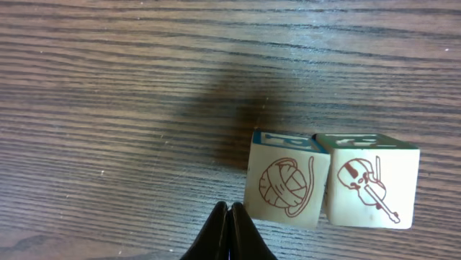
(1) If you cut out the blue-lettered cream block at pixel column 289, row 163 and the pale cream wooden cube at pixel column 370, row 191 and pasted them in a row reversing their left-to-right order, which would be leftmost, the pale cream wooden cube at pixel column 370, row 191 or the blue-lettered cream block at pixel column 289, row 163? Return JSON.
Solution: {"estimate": "the pale cream wooden cube"}
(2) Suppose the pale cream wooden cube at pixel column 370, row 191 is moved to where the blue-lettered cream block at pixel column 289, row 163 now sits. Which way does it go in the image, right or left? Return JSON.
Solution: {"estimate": "left"}
